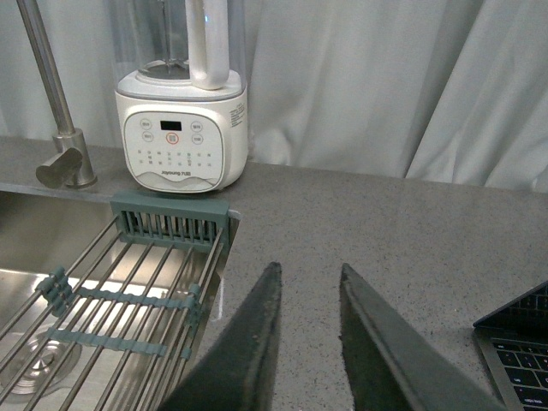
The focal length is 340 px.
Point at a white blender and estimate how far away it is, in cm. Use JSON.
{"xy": [181, 104], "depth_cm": 47.4}
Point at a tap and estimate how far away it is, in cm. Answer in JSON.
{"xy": [69, 169], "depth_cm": 52.3}
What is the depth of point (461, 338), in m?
0.37
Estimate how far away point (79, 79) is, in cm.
63.9
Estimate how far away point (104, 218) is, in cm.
57.7
